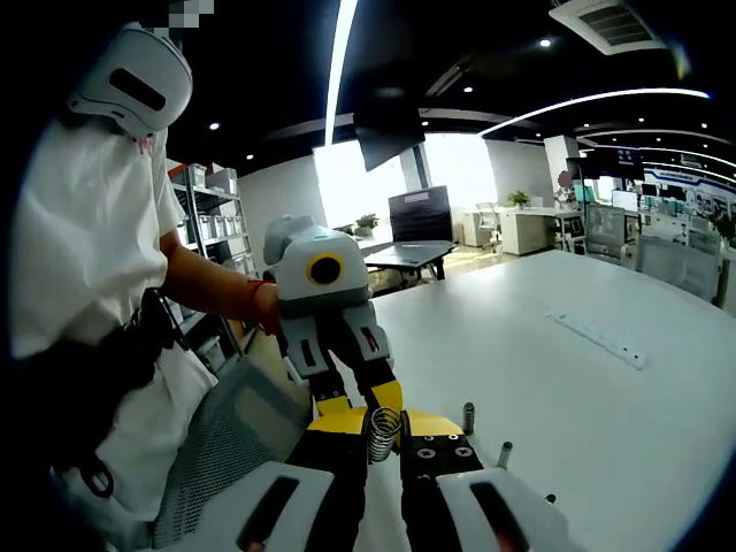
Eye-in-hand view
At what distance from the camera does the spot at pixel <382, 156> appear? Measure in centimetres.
95.4
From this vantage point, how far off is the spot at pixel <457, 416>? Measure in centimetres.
32.2
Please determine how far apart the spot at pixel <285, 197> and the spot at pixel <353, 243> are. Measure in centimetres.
428.3
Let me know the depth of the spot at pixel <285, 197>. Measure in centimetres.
379.1
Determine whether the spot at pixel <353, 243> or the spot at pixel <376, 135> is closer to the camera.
spot at pixel <353, 243>
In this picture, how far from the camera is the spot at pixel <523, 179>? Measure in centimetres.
442.3
